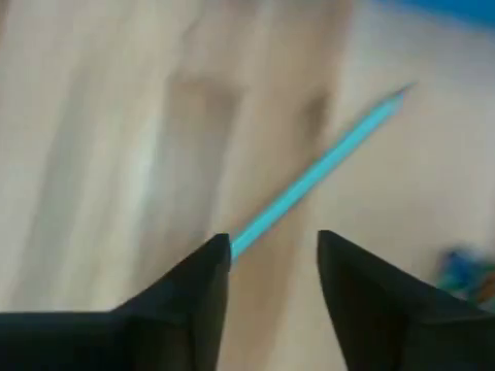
- Determine how far the end effector tips are from the teal pencil located at (315, 169).
- roughly 6.3 centimetres
